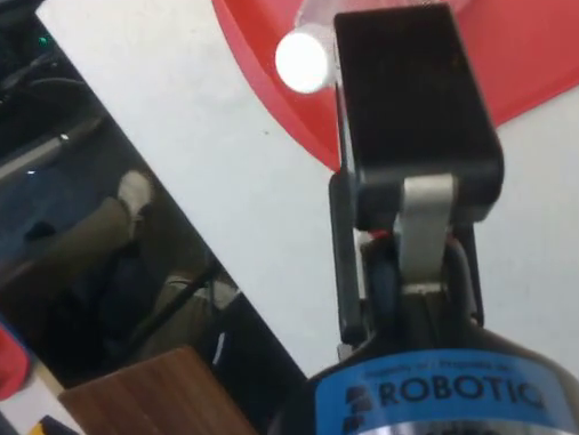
The front-to-back separation from the spot at pixel <576, 125> back to the spot at pixel <57, 241> is 129.7 cm.
From where the picture was taken, the spot at pixel <27, 230> is about 236.6 cm away.
A string stretched from the spot at pixel <55, 158> to the spot at pixel <306, 190> would measure 133.7 cm.
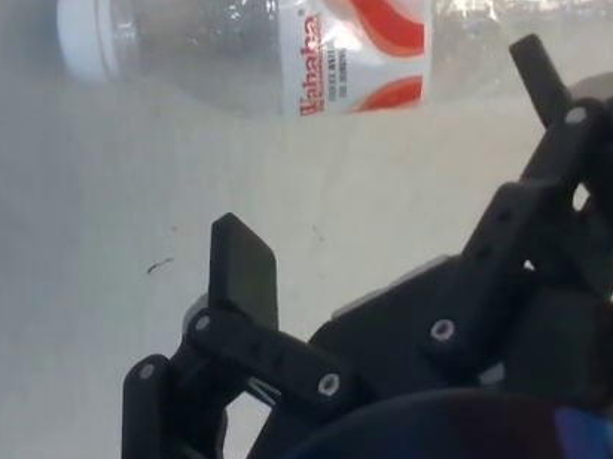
From where the picture was taken, the spot at pixel <264, 42> is about 29.2 cm away.
A string stretched from the spot at pixel <122, 229> to the spot at pixel <298, 211> would measure 8.2 cm.
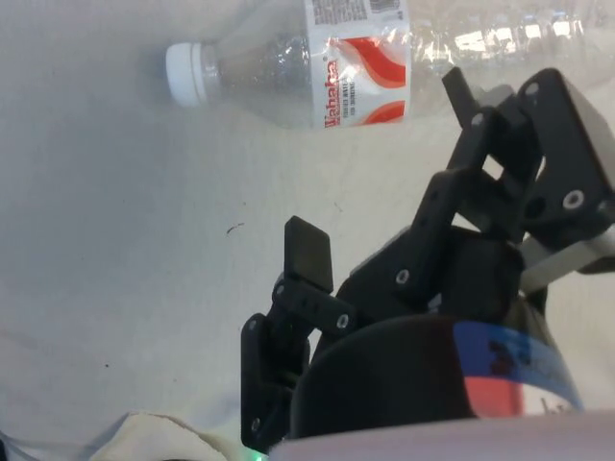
From where the picture was taken, the spot at pixel <79, 122> is about 36.2 cm away.
A string stretched from the spot at pixel <42, 235> to the spot at pixel <233, 70> would measure 21.9 cm.
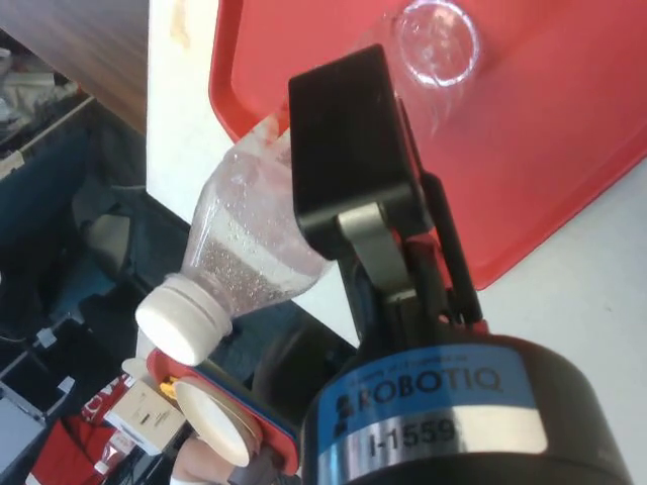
From where the picture was taken, the spot at pixel <504, 54> is about 33.3 cm away.
A string stretched from the spot at pixel <262, 35> to the spot at pixel <533, 26> would measure 18.8 cm.
